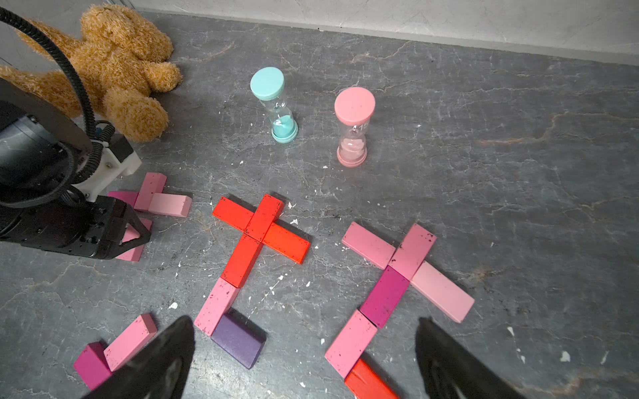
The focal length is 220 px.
* **the purple block seen at (391, 286) length (cm):** 6.0
* **depth reading for the red block seen at (240, 263) (cm):** 29.4
* **estimated depth of the pink block seen at (140, 331) (cm):** 28.8
* **the purple block seen at (391, 286) distance from lens (cm):** 25.7
